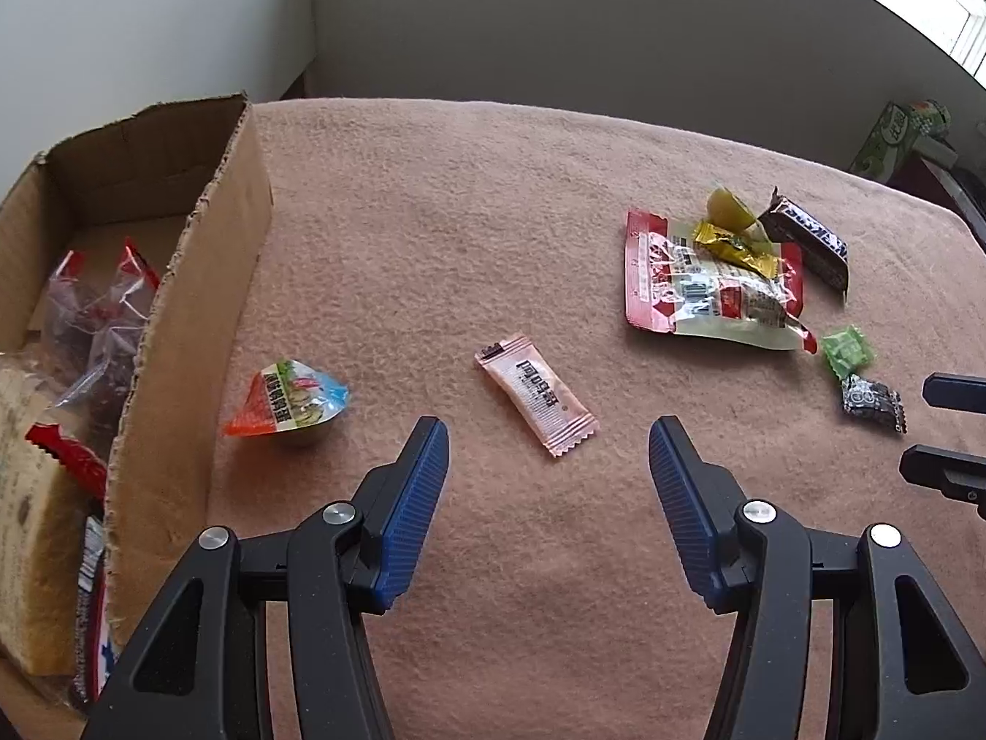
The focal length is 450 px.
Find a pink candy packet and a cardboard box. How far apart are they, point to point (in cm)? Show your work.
Pink candy packet: at (559, 418), depth ≈ 15.5 cm
Cardboard box: at (177, 178), depth ≈ 16.2 cm
Gap in the image plane ≈ 21.7 cm
Depth gap = 16.2 - 15.5 = 0.7 cm
Distance = sqrt(gap in the image plane^2 + depth gap^2) = sqrt(21.7^2 + 0.7^2) = 21.7 cm
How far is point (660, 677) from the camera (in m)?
0.102
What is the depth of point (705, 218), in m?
0.242
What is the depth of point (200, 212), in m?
0.105
